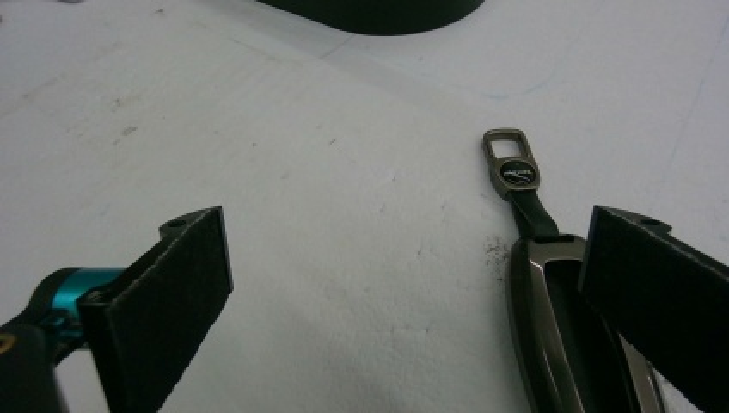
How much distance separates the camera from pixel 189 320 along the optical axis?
7.7 centimetres

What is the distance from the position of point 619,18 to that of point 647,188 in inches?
5.76

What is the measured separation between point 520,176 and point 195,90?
0.668ft

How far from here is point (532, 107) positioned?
0.679ft

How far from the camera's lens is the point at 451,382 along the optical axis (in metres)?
0.13

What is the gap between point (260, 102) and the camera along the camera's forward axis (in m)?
0.23

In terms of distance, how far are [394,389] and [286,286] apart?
0.06 m

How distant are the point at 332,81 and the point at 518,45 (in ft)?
0.40

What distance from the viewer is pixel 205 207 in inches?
7.32

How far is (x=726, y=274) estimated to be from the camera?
0.07 meters

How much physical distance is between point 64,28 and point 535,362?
406 mm

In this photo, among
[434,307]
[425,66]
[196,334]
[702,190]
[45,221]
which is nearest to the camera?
[196,334]

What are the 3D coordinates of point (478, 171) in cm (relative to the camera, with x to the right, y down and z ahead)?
(5.7, -1.8, 18.4)

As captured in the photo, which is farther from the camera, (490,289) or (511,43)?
(511,43)

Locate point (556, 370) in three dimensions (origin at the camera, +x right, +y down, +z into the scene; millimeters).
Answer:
(60, 51, 116)

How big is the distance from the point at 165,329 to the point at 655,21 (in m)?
0.32

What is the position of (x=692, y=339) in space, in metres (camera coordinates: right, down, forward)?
(0.062, 0.025, 0.070)

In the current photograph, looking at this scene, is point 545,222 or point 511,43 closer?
point 545,222

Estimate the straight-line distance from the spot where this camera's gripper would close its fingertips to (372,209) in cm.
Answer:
6.5

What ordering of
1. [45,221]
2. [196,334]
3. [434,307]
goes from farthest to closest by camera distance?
[45,221] > [434,307] > [196,334]

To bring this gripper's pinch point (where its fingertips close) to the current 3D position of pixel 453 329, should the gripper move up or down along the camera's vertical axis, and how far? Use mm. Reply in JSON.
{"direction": "down", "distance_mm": 39}

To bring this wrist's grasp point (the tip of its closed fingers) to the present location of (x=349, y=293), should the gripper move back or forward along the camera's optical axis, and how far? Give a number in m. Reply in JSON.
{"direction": "forward", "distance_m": 0.042}

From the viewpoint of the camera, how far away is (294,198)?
18.4 cm

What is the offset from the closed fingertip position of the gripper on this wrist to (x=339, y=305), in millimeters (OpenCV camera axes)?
(-19, 32, 39)

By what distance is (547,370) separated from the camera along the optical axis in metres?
0.12

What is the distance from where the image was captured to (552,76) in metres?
0.22

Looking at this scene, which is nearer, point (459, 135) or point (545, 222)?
point (545, 222)
